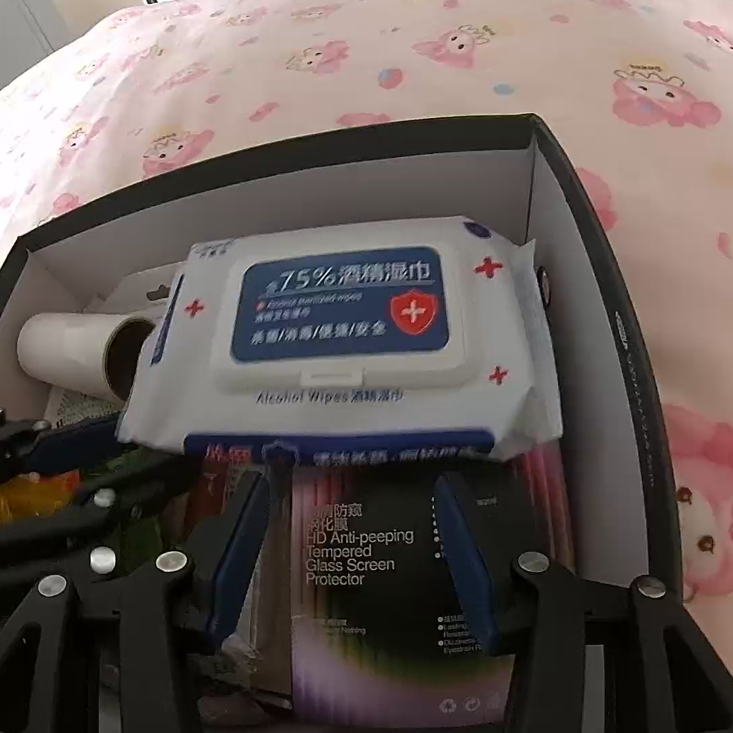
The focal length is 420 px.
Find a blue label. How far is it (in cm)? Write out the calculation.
Position in the image: (357, 301)
Opposite edges: (237, 310), (444, 297)
Apparent size = sqrt((444 - 237)^2 + (310 - 297)^2) = 207 px
True size: about 7.6 cm
Depth = focal length * true size / apparent size = 420 * 7.6 / 207 = 15.4 cm
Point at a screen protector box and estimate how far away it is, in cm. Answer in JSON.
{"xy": [384, 648], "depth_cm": 12.1}
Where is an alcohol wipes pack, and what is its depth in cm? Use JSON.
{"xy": [365, 344], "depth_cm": 13.7}
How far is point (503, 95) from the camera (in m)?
0.242
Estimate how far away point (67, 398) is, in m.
0.214
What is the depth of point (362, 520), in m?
0.143
